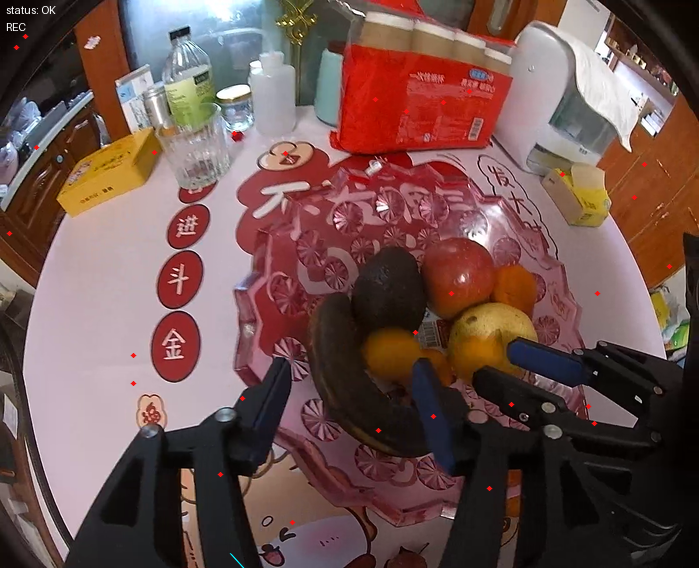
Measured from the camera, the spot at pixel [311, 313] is 7.6 inches away.
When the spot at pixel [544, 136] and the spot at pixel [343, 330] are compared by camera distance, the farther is the spot at pixel [544, 136].
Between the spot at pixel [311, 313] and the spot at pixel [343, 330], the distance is 1.4 inches.
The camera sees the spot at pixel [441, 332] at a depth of 8.8 inches.
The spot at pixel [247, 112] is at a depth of 12.3 inches.
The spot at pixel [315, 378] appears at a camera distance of 6.0 inches.
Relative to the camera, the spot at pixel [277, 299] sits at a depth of 6.8 inches.
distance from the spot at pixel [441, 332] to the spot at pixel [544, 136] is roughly 14.8 inches
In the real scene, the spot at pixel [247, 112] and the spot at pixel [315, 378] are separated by 15.0 inches, point to point.
